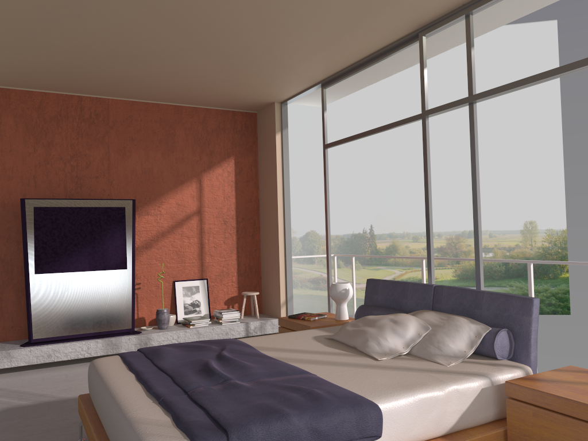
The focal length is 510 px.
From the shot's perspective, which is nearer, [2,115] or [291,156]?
[2,115]

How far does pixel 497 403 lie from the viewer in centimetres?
277

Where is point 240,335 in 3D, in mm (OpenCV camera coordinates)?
(-679, 1456, 6440)

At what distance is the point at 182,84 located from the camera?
5910 mm

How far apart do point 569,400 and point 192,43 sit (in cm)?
406

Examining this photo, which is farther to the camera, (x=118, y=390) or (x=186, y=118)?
(x=186, y=118)

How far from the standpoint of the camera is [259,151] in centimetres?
727

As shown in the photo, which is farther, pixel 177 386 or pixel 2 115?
pixel 2 115

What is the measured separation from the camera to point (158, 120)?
664 centimetres

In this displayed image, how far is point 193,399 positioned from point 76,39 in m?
3.54

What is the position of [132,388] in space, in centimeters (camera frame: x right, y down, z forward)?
(-87, 90, 273)

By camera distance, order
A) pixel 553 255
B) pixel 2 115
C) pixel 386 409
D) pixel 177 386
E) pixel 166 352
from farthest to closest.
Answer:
1. pixel 553 255
2. pixel 2 115
3. pixel 166 352
4. pixel 177 386
5. pixel 386 409

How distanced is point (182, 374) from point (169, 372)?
0.12 m

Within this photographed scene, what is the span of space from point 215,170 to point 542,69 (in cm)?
2005

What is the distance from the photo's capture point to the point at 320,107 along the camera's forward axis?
940 inches

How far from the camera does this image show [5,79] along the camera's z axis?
5561 mm

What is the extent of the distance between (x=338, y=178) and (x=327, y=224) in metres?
17.9

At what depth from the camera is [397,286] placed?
13.7ft

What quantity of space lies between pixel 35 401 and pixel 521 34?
2369 cm

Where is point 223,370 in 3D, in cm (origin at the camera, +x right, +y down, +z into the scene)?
(-40, 85, 290)

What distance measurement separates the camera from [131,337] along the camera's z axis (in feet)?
19.0

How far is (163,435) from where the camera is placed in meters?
2.07

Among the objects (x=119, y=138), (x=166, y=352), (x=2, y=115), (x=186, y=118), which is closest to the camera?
(x=166, y=352)
